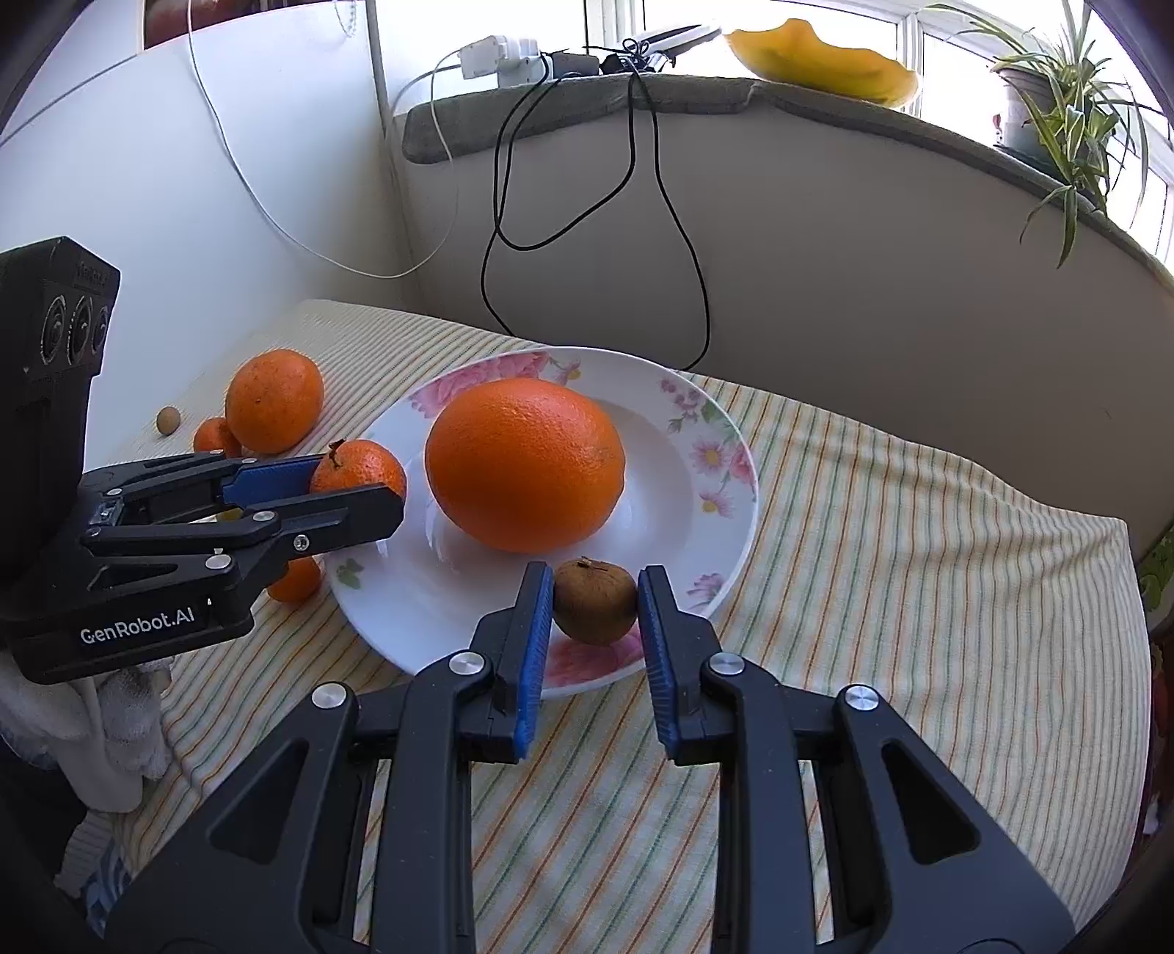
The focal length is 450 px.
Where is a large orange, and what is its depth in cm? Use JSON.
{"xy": [525, 461], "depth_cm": 14.2}
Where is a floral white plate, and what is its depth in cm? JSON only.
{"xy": [660, 456], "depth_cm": 19.7}
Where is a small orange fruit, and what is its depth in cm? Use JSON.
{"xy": [296, 579], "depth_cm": 16.1}
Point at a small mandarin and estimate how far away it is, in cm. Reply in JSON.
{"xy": [215, 436], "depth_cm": 22.1}
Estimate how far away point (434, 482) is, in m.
0.157
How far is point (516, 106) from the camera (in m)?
0.337
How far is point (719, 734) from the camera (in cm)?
6.2
